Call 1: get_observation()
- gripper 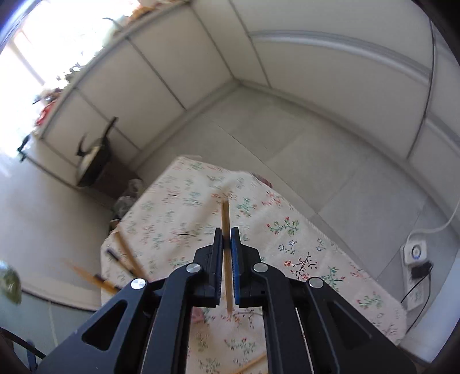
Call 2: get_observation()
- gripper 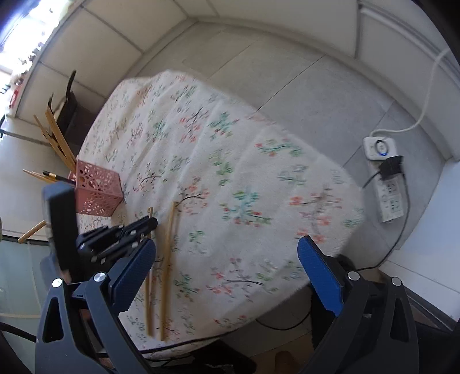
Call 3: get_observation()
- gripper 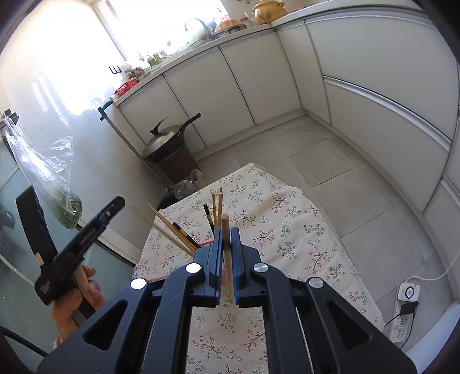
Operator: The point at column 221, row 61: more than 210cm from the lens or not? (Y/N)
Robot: N.
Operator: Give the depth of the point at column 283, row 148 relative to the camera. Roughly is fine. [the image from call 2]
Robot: 18cm.
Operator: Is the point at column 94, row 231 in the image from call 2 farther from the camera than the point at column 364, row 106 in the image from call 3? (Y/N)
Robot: N.
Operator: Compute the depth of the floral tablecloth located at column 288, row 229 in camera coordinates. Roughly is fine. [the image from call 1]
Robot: 27cm.
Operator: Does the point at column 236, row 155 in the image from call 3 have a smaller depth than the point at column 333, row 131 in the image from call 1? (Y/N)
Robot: N.
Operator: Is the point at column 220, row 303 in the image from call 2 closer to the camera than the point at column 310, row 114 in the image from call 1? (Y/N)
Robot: Y.
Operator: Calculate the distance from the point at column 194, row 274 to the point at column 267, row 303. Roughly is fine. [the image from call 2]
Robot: 10cm.
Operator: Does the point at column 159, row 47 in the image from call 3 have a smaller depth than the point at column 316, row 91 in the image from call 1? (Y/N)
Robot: N.
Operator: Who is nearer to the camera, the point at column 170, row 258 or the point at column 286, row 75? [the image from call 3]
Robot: The point at column 170, row 258.
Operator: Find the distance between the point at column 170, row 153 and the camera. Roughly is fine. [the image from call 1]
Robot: 105cm.
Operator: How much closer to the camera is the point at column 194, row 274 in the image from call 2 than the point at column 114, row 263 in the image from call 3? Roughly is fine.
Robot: 30cm.
